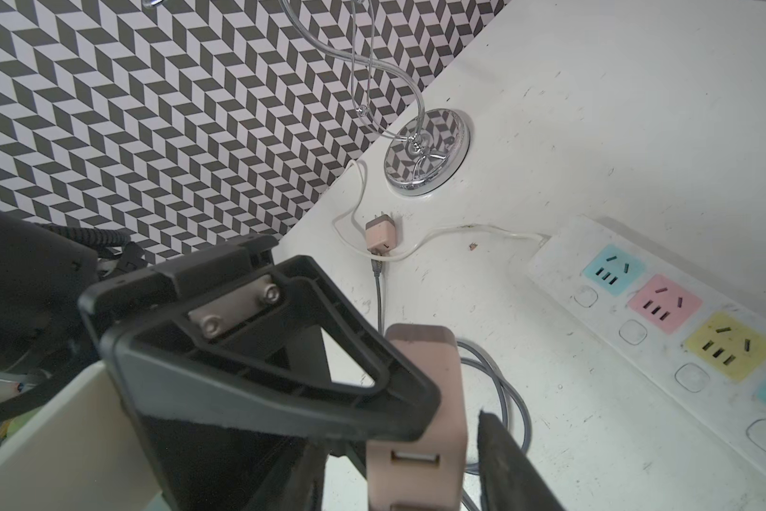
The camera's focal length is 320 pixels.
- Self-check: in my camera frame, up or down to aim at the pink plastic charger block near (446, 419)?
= up
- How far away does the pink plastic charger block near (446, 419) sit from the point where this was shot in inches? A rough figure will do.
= 3
